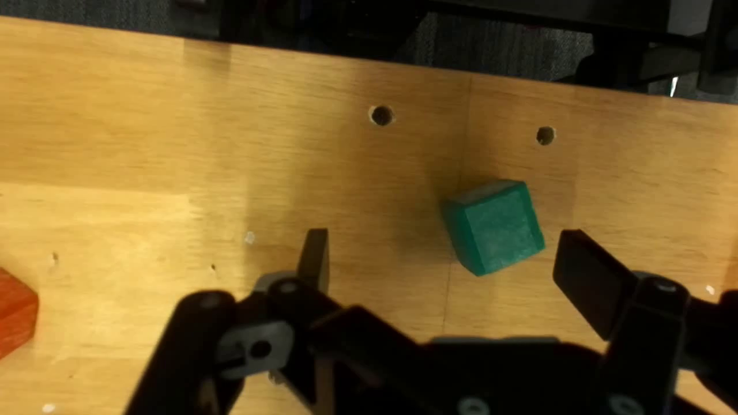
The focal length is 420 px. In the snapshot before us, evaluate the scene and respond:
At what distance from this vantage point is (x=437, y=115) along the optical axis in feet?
0.66

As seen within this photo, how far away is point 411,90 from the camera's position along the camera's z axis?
19.7 centimetres

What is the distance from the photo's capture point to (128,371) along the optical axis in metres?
0.20

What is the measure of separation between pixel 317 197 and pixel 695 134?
19.4 centimetres

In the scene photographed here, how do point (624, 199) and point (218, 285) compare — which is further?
point (624, 199)

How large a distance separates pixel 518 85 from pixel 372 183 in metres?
0.08

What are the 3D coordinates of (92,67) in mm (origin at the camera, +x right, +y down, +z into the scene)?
(-117, -60, 178)

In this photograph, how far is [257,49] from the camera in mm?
186

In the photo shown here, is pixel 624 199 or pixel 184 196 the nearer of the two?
pixel 184 196

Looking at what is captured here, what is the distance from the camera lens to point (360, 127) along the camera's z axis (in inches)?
7.71

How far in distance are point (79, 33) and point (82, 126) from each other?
0.126 feet

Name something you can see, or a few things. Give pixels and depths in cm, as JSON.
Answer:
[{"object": "green block", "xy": [501, 233], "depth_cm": 18.3}, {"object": "orange block", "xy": [15, 314], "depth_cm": 17.1}]

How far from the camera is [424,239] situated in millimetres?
206

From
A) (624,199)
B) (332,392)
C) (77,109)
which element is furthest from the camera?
(624,199)

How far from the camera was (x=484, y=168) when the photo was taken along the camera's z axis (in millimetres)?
206

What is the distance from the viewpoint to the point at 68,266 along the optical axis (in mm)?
186

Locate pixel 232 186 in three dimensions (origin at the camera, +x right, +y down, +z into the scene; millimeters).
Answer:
(-63, -11, 191)

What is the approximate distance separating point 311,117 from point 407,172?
0.169 feet
